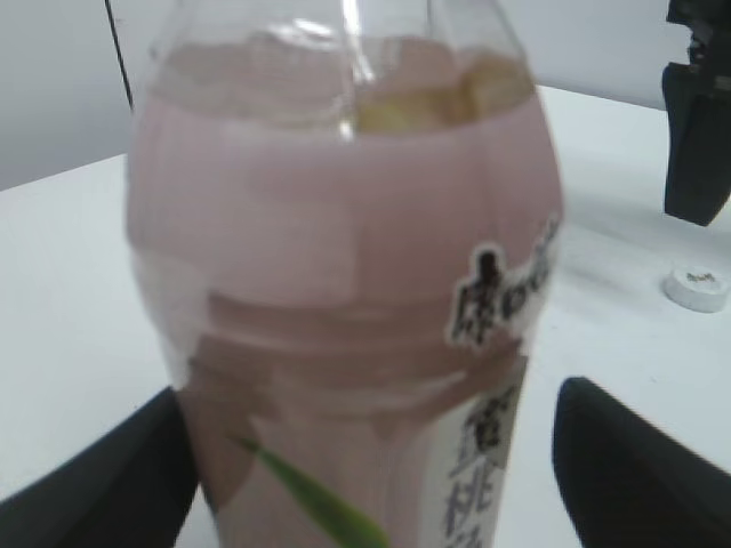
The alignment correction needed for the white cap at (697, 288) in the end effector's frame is 0.167 meters right and 0.045 meters down.
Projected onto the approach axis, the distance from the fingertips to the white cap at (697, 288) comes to 0.168 meters.
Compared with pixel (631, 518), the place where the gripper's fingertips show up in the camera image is higher.
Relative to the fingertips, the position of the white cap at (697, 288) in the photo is higher.
